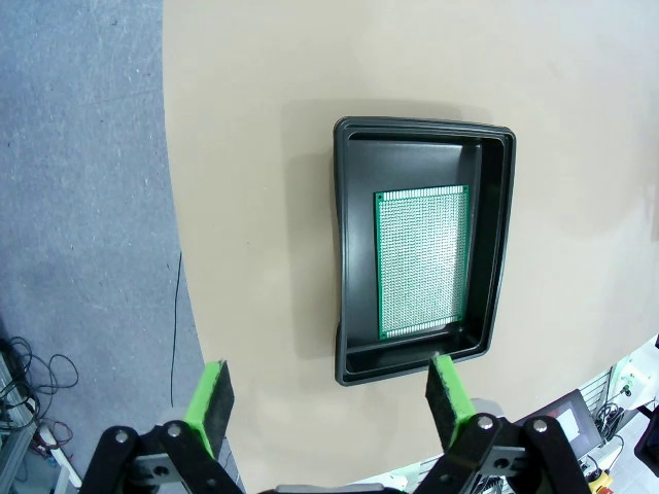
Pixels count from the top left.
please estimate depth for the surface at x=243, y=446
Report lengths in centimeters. 29.4
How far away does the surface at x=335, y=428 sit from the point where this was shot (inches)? 12.4
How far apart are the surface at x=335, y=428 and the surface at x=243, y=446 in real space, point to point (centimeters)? 8.5
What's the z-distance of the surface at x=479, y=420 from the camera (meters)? 0.092
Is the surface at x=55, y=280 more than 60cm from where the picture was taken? yes
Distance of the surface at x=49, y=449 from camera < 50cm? no
